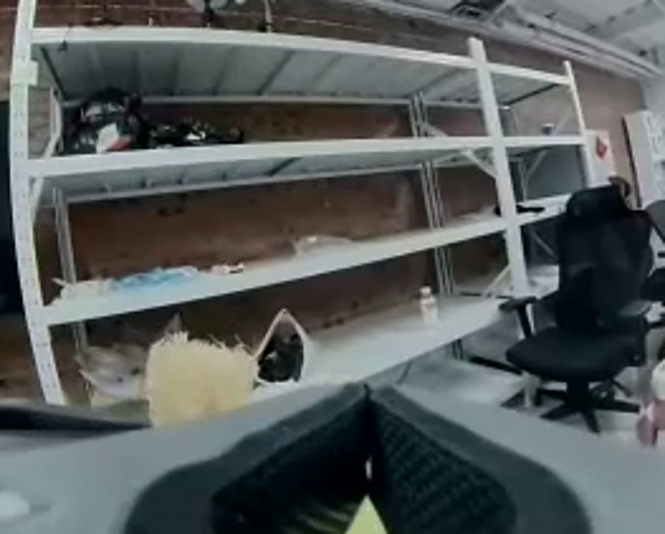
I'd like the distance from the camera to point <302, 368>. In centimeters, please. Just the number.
138
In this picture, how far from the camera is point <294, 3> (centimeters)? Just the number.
192
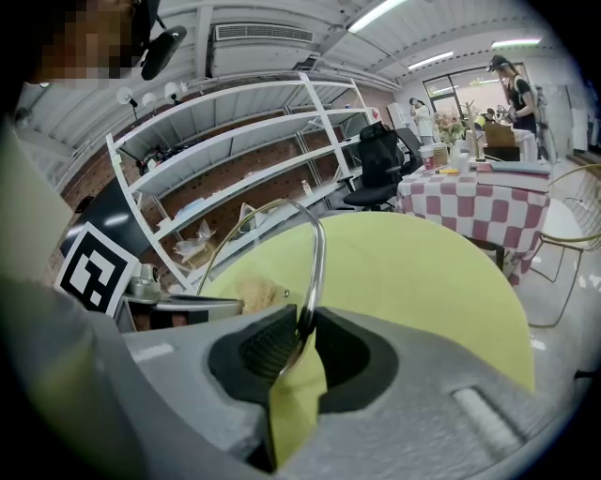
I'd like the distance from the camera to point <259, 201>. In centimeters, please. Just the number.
177
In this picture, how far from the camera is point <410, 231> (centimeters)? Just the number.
22
